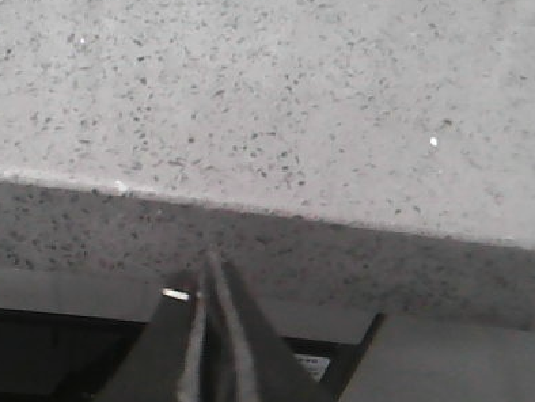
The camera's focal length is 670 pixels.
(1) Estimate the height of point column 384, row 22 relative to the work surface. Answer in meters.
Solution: 0.000
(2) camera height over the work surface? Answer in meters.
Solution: 0.125
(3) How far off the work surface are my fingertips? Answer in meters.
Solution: 0.025
